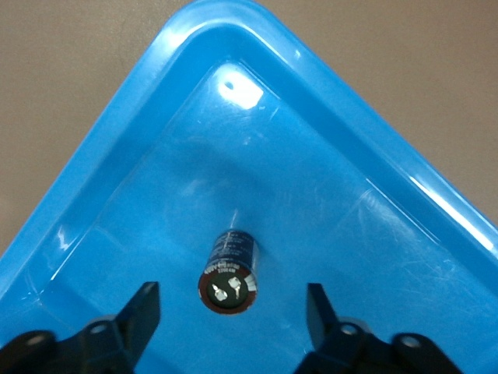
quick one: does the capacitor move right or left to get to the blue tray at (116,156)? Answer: Left.
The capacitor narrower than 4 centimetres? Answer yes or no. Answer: Yes.
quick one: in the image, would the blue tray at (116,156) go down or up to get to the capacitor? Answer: Down.
